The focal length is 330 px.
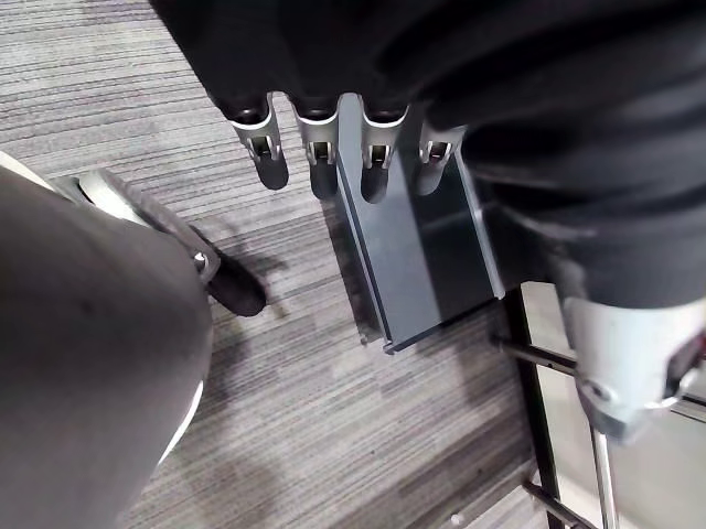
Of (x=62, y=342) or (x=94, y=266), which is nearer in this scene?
(x=62, y=342)

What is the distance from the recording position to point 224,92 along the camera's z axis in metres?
0.08

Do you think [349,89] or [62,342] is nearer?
[349,89]

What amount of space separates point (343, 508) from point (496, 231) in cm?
59.0

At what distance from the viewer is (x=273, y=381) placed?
0.58 metres

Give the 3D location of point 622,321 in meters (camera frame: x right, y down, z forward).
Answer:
(0.053, 0.010, 0.069)

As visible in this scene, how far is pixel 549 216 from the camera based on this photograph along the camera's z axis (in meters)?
0.07

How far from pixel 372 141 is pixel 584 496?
3.214 feet

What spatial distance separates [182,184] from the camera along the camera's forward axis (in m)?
0.51

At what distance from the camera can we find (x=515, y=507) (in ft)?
2.71

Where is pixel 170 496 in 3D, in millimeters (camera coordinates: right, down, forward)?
(-303, 349, 527)

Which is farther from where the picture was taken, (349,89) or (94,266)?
(94,266)

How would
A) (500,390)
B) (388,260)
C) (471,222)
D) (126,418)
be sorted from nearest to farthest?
(126,418), (388,260), (471,222), (500,390)

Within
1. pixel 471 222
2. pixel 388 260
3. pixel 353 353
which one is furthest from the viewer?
pixel 353 353

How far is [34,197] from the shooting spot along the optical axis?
4.59 inches

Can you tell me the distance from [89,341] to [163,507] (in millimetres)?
589

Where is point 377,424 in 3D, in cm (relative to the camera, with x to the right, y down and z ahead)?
(3.0, 29.8, 66.6)

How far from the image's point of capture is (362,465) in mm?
655

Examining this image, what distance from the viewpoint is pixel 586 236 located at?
67 mm

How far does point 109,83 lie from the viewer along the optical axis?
1.524ft

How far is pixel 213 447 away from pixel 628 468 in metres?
0.76

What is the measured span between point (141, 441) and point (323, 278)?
47.7 cm

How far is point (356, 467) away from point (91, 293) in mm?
658
